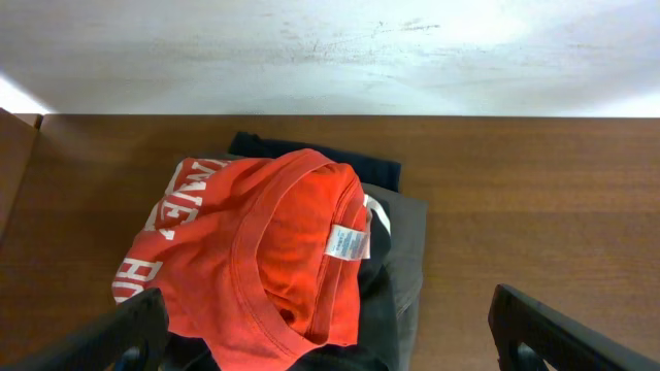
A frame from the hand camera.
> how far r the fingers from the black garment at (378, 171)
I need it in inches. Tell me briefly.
From the fingertips, the distance to the black garment at (378, 171) comes to 14.5 in.
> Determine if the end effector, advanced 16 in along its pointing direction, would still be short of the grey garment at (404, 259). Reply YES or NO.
NO
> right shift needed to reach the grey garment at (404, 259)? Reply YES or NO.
YES
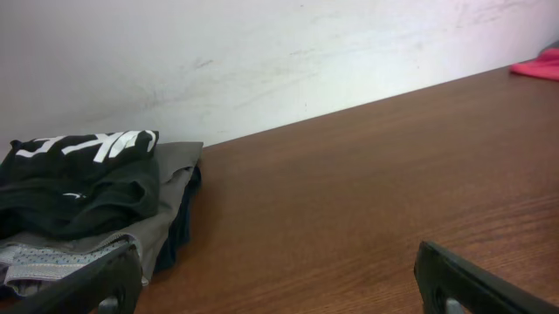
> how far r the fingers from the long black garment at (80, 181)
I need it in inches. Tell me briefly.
From the fingertips, the distance to the long black garment at (80, 181) comes to 14.2 in.
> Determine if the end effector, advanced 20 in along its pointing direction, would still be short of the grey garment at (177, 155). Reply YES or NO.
NO
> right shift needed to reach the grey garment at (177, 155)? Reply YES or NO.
NO
